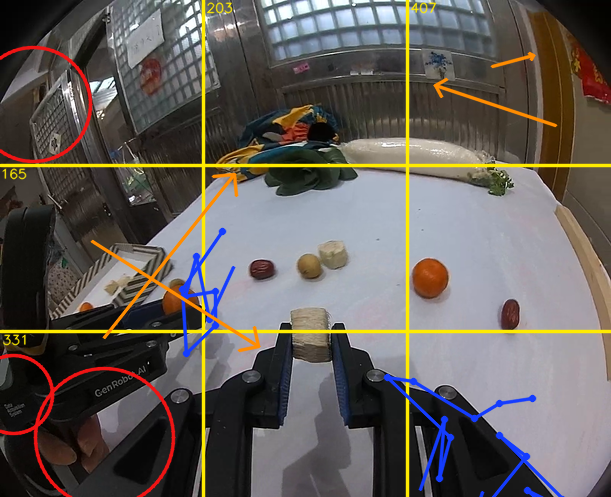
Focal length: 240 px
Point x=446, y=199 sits 30.6 cm from the camera.
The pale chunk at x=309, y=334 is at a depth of 11.0 cm.
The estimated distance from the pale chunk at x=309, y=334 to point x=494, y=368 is 14.9 cm.
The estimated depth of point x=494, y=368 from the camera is 12.5 cm.
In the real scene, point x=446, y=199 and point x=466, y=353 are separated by 25.4 cm, point to point.
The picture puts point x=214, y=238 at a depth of 34.5 cm.
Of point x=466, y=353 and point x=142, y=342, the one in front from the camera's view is point x=142, y=342.
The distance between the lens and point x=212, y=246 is 32.9 cm.
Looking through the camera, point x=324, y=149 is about 48.9 cm away.
